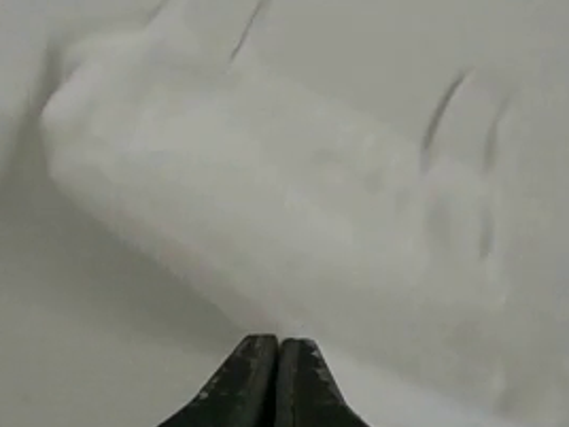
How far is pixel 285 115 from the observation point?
18.47 inches

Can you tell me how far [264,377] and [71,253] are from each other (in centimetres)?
28.2

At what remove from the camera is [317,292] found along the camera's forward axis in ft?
1.503

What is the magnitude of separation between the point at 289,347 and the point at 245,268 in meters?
0.298

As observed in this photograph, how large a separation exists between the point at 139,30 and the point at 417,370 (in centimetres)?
24.7

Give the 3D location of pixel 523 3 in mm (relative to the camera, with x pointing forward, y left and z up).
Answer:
(616, -176, 154)

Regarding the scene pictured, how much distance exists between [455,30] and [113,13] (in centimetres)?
24.9

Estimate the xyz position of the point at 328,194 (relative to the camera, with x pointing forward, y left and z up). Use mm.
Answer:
(475, -25, 10)

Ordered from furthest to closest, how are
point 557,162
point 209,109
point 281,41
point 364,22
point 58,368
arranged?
point 557,162 > point 364,22 > point 281,41 > point 209,109 > point 58,368

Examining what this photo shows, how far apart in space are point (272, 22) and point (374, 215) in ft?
0.413

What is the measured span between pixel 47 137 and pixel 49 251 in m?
0.054

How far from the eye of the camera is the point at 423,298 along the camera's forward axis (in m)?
0.502

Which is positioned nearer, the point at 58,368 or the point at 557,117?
the point at 58,368

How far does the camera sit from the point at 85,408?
14.70 inches

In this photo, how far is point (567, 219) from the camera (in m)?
0.594

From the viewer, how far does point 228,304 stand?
42.5cm

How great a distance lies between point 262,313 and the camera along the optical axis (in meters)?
0.435

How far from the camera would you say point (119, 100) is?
16.32 inches

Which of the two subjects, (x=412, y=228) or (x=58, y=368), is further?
(x=412, y=228)

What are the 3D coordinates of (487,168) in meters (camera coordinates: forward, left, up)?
(0.557, -0.137, 0.030)

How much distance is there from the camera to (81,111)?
0.400 m

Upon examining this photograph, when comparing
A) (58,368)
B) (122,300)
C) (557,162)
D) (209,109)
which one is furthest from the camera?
(557,162)

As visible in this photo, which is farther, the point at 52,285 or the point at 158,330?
the point at 158,330
